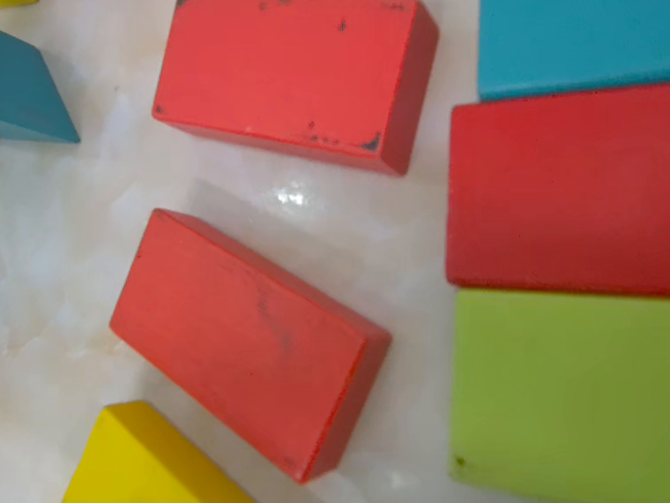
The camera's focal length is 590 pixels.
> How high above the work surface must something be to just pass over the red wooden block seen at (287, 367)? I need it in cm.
Around 1.5 centimetres.
